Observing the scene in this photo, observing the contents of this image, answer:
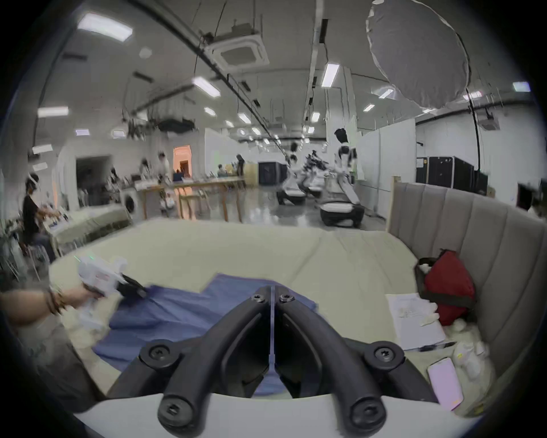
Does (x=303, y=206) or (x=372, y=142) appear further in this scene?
(x=303, y=206)

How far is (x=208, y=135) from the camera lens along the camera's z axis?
251.93 inches

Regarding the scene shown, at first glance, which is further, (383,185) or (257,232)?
(383,185)

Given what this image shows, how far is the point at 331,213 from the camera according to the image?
233.0 centimetres

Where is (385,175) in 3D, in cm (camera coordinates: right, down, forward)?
(207.6, -81.4, 245.8)

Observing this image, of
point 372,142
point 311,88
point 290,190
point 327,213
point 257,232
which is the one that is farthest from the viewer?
point 311,88

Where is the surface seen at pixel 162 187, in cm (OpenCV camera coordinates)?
(-160.1, -45.9, 195.5)

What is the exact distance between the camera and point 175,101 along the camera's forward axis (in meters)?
5.546

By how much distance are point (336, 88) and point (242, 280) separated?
682.3 cm

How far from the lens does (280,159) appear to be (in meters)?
7.837

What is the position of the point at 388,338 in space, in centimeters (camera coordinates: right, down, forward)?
(28.0, 29.1, 25.6)

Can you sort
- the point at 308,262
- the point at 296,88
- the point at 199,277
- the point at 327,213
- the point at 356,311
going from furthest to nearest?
the point at 296,88, the point at 327,213, the point at 308,262, the point at 199,277, the point at 356,311

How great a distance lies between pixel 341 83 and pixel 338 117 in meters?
1.456

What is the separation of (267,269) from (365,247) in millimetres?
509

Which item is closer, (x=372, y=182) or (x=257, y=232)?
(x=257, y=232)

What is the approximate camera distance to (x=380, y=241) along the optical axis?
0.779 m

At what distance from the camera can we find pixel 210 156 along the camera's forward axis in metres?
6.738

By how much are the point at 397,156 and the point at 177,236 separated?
3.126m

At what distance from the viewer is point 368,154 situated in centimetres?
299.1

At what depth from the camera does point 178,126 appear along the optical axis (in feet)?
17.922

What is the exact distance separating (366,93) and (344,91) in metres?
1.809

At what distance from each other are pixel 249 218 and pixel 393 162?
9.237 ft

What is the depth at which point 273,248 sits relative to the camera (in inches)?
30.12
